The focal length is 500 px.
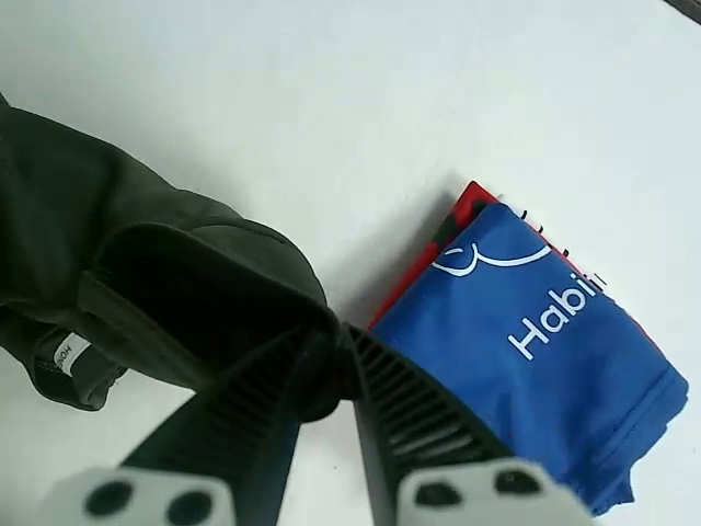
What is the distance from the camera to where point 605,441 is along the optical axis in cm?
26.9

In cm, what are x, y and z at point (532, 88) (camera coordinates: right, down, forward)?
(12.6, -11.5, 33.5)

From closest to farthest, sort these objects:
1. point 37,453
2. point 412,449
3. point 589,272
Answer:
point 412,449 → point 37,453 → point 589,272

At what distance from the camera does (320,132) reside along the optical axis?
0.301m

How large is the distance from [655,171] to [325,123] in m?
0.242

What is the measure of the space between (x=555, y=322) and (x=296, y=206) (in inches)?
6.41

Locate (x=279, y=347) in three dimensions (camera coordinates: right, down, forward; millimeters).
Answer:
(-16, 21, 118)

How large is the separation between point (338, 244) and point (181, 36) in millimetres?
149

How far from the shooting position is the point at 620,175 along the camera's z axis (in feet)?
1.150

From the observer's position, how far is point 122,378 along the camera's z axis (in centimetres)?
27.2

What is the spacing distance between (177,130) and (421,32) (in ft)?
0.537

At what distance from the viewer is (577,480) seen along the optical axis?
26.8 cm

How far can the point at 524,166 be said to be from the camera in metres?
0.333

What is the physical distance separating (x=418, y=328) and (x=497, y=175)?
0.435 feet

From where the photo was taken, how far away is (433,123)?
31.8cm

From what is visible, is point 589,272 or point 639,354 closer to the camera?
point 639,354

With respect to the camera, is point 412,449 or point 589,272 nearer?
point 412,449

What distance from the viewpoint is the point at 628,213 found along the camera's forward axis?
1.155 feet

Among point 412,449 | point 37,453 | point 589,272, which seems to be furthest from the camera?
point 589,272

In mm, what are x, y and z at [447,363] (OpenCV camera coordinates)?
(53, 54, 256)

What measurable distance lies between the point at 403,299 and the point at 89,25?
0.227 meters

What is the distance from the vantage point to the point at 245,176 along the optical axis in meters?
0.290

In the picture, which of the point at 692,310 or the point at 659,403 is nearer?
the point at 659,403
